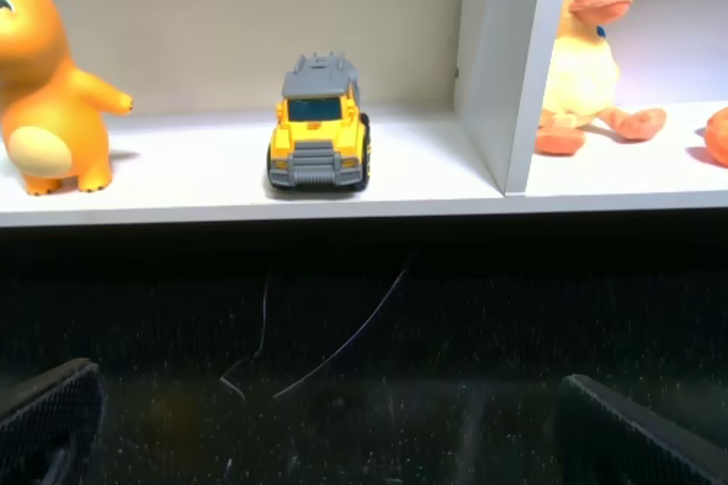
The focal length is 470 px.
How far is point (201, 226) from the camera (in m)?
0.463
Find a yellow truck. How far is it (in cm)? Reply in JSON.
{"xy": [321, 140], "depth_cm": 26.9}
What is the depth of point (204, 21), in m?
0.420
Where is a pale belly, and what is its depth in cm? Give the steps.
Pixel: (583, 77)
Opposite edges: (576, 115), (589, 43)
Apparent span = √((589 - 576)² + (115 - 43)²) = 73 px
Actual span ≈ 4.6 cm
Depth = focal length × actual span / apparent span = 470 × 4.6 / 73 = 29.6 cm
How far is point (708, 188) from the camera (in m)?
0.266
